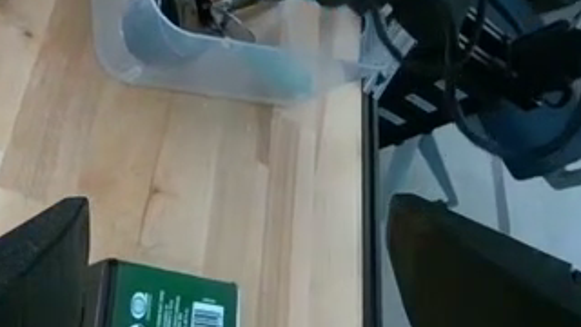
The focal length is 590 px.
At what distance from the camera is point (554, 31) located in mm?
682

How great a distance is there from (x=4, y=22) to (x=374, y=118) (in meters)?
0.33

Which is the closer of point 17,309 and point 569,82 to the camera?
point 17,309

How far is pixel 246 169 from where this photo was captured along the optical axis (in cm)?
40.8

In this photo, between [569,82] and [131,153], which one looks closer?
[131,153]

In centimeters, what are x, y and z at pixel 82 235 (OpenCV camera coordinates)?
(-3.5, 1.2, 9.6)

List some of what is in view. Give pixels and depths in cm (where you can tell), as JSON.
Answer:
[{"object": "clear container", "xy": [202, 13]}, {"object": "tin", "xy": [158, 326], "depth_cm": 29.4}]

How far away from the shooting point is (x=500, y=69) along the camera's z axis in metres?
0.69

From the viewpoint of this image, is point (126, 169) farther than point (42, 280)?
Yes

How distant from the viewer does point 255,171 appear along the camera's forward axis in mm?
413

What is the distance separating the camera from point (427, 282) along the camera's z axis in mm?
98

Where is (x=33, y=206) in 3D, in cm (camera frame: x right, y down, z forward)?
(-13.5, 2.3, 29.4)

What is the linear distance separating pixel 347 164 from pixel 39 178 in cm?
25.8

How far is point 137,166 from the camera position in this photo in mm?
346

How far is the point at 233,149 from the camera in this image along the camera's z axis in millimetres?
405

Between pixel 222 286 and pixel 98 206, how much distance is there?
8.1 centimetres

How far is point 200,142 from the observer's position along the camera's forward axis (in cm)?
38.6

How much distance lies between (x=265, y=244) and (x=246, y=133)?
7.8 cm
